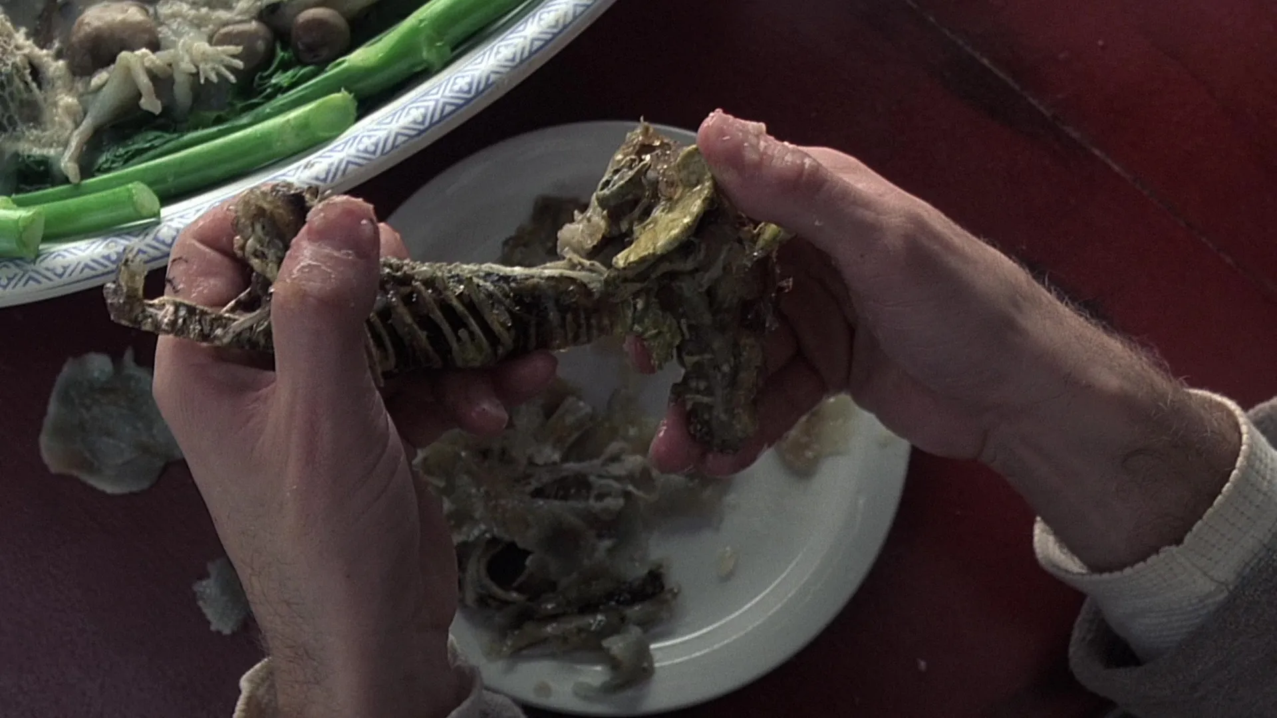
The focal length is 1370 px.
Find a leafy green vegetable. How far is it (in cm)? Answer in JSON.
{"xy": [223, 153], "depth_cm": 49.6}
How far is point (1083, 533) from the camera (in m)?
0.445
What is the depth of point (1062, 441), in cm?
43.3
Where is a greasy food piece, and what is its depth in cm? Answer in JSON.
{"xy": [559, 303], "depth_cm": 39.3}
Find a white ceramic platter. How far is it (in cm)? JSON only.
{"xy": [761, 501], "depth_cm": 49.0}
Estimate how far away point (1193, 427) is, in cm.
43.4
